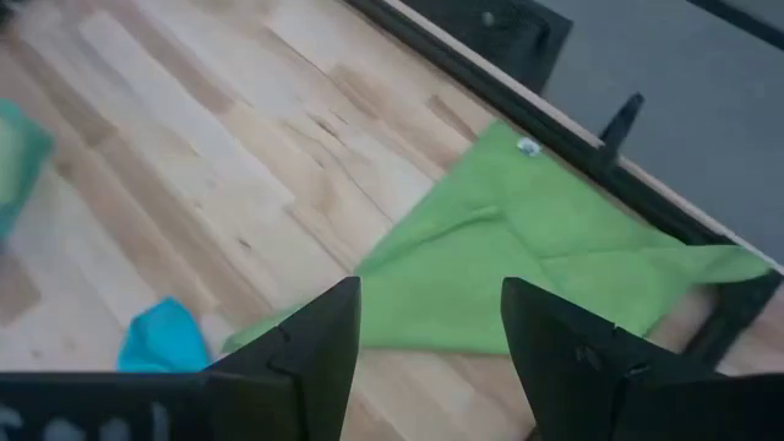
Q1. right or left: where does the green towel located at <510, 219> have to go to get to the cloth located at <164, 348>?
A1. left

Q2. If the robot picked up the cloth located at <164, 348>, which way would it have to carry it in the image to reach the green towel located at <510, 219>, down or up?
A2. up

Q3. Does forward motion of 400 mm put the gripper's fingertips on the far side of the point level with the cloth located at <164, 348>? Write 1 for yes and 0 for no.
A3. 1

